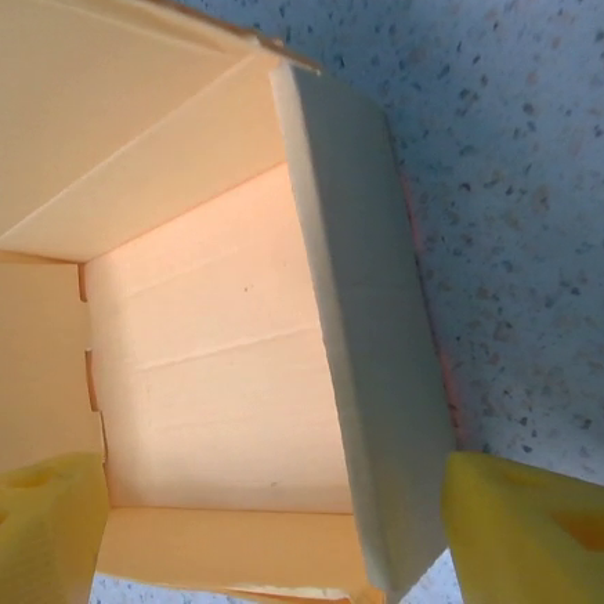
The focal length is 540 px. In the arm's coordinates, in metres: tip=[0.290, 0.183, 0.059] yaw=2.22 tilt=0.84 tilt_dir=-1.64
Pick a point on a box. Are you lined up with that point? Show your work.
Box: pixel (202, 313)
Spot straight below the gripper: (407, 427)
Gap right in the image ≈ -0.069 m
Gap up in the image ≈ 0.028 m
Image right, in the arm's axes = (cos(yaw), sin(yaw)) = (cos(2.22), sin(2.22)) = (-0.605, 0.797)
Image up, in the arm's axes = (-sin(yaw), cos(yaw)) = (-0.797, -0.605)
Move = gap right * image right + gap up * image up = -0.069 * (-0.605, 0.797) + 0.028 * (-0.797, -0.605) = (0.019, -0.072) m
New position = tip + move = (0.290, 0.183) + (0.019, -0.072) = (0.309, 0.111) m
Distance to move = sqrt(0.019^2 + (-0.072)^2) = 0.074 m
Lined up (within 0.02 m)? 0.074 >= 0.02, so no
